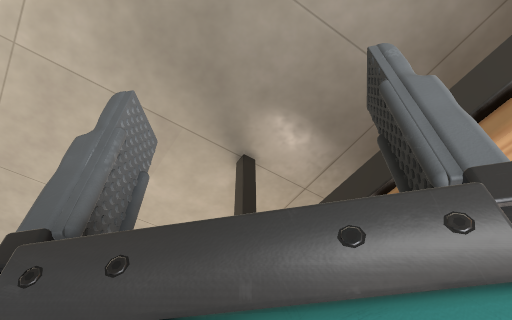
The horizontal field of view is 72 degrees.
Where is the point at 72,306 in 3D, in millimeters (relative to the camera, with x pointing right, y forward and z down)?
(-32, 61, 25)

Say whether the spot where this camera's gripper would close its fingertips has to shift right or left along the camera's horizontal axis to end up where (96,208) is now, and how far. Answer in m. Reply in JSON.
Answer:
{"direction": "left", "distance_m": 0.047}

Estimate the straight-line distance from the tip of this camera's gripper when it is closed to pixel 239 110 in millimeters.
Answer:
1170

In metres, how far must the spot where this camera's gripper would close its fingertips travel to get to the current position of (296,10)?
1.032

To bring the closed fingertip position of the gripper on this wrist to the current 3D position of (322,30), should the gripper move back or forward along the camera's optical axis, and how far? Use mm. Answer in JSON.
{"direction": "forward", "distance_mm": 971}

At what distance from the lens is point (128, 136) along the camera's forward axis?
0.446 ft

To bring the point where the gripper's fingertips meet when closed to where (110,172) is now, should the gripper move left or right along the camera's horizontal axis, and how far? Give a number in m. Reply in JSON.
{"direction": "left", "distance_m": 0.048}

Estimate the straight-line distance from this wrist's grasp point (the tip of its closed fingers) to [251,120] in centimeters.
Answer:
119.4

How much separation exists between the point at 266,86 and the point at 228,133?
24.8 centimetres

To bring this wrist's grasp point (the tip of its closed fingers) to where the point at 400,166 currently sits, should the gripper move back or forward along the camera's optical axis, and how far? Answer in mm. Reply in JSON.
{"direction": "back", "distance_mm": 37}

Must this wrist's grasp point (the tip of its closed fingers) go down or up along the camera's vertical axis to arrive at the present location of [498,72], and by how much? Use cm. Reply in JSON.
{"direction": "up", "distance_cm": 10.6}

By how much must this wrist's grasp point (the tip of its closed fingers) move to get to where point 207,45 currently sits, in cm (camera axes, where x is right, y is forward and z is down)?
(-15.6, 99.7, -34.5)

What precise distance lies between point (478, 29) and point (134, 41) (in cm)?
109.8

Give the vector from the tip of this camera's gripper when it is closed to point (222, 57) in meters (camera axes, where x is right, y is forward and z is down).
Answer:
(-0.110, 1.024, -0.314)

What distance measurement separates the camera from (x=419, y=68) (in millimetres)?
1211

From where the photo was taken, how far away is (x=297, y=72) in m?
1.214

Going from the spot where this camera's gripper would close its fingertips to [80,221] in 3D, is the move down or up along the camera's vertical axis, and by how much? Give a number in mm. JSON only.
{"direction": "down", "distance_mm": 43}

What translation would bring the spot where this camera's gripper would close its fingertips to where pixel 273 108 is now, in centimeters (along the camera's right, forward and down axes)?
(6.6, 115.5, -16.3)

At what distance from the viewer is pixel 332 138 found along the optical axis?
1.399m

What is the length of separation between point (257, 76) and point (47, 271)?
1195 mm
